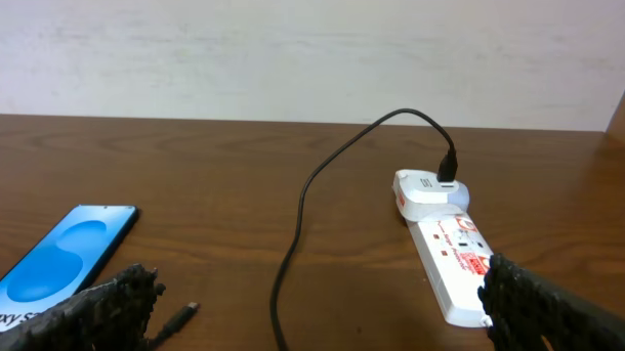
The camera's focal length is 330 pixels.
Distance of the spot at pixel (508, 239) from the lens?
Maybe 36.4 centimetres.
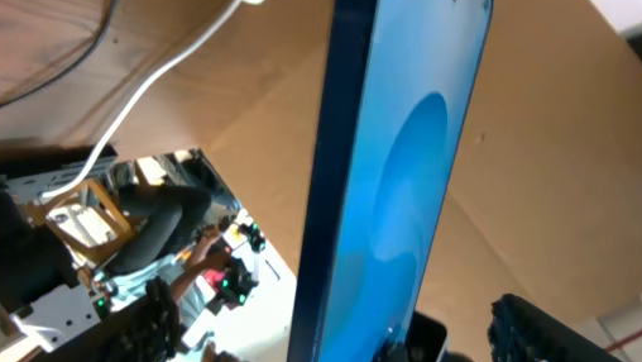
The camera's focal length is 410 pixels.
Distance of the spot at pixel (555, 357) from the lens?
Maybe 7.0 centimetres.
